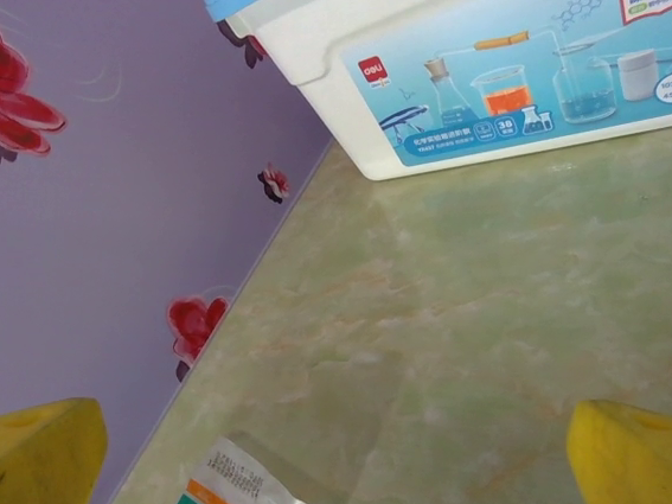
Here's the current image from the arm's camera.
Depth of the point at (401, 327) from the viewer?
Roughly 26.5 centimetres
Depth of the point at (379, 43) from the viewer?
Roughly 27.2 centimetres
Depth of the point at (200, 191) from the viewer?
Roughly 43.5 centimetres
